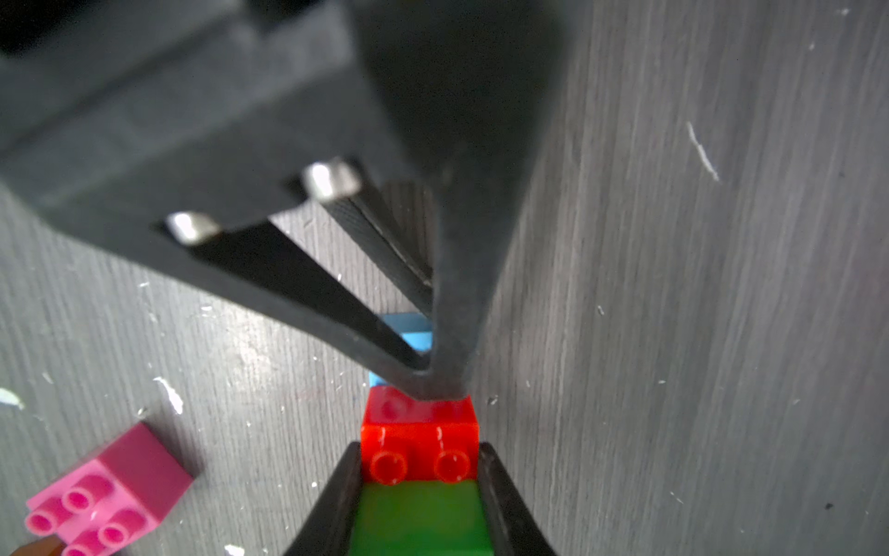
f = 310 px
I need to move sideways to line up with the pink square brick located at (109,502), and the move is 11.2 cm to the left.
